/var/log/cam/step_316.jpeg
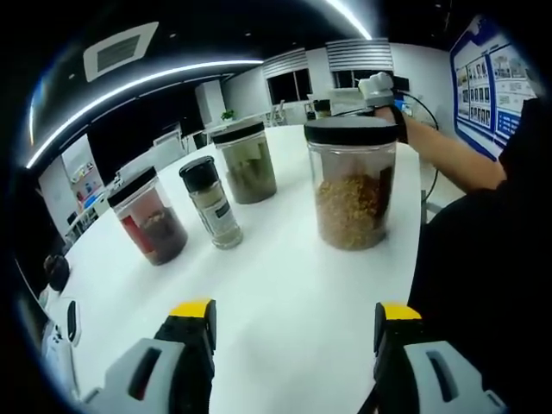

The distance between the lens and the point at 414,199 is 9 inches.
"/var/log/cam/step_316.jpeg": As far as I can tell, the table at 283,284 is 6 inches from the camera.
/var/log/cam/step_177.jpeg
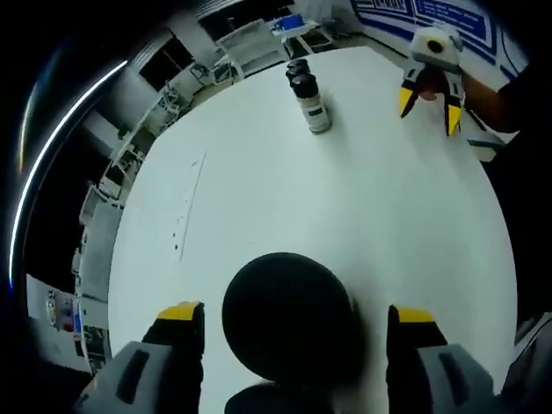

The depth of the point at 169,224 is 16 inches.
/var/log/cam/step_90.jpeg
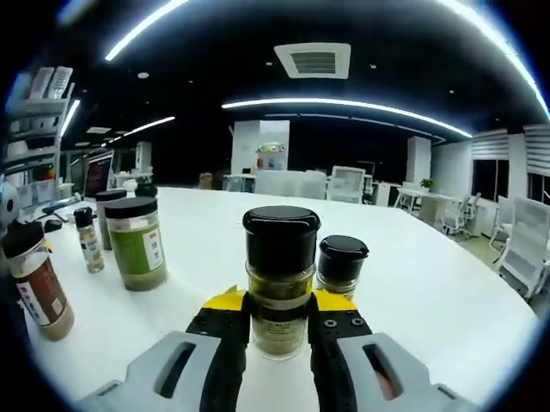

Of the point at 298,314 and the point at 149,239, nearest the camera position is the point at 298,314.
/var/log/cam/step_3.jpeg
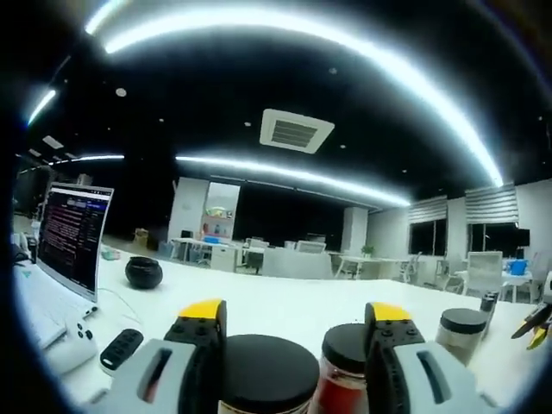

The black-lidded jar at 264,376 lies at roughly 4 inches from the camera.
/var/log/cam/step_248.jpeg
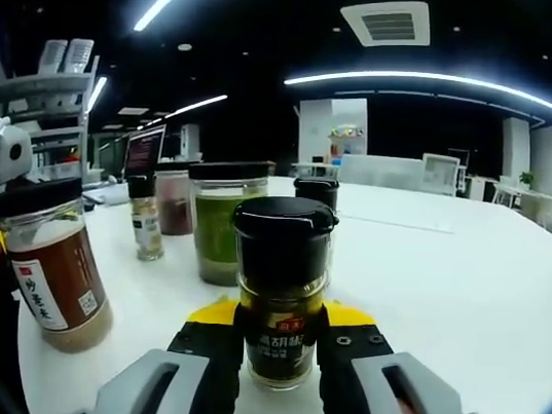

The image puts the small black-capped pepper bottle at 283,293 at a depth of 3 inches.
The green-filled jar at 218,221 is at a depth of 7 inches.
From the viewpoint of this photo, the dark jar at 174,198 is 13 inches away.
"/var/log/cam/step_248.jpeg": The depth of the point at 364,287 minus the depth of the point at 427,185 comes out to -65 inches.
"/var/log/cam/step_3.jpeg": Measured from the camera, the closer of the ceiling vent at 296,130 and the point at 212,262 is the ceiling vent at 296,130.
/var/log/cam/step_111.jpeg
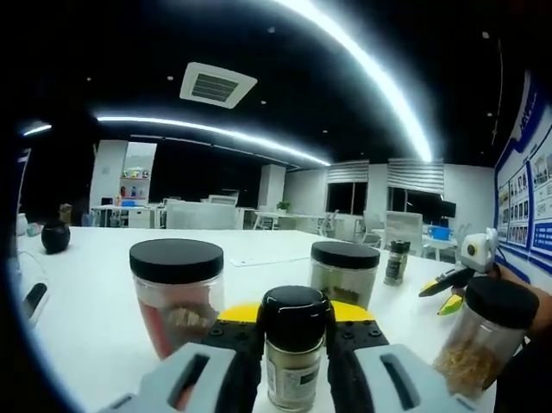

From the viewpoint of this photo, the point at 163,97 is 71 inches away.
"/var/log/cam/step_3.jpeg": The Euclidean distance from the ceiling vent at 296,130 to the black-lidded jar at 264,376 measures 103 inches.
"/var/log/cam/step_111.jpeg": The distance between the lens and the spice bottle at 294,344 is 3 inches.
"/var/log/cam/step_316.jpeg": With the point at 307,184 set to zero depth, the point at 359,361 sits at -9 inches.
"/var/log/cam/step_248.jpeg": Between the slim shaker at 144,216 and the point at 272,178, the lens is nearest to the slim shaker at 144,216.
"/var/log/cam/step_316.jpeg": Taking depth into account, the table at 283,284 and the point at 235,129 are 9 inches apart.
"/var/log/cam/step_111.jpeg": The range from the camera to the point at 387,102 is 76 inches.
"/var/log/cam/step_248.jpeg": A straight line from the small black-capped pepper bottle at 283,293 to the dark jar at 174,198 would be 12 inches long.
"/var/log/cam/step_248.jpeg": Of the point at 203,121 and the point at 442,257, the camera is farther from the point at 203,121.
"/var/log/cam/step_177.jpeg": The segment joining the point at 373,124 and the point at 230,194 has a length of 12 inches.
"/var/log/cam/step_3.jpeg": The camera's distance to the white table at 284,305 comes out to 22 inches.
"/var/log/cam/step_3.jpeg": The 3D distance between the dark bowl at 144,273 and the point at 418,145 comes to 129 inches.
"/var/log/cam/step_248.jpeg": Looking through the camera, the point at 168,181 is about 13 inches away.
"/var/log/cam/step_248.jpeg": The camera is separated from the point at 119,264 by 9 inches.
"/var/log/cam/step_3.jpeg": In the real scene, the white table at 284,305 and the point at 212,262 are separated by 103 inches, point to point.
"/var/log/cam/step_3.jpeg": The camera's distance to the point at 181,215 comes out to 180 inches.
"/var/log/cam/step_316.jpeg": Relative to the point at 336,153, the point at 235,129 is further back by 4 inches.
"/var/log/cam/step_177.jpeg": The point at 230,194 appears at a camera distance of 13 inches.
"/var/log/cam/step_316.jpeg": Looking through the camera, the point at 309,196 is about 11 inches away.
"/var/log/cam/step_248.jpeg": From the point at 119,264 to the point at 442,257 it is 17 inches.
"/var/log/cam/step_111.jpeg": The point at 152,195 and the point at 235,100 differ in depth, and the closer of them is the point at 235,100.
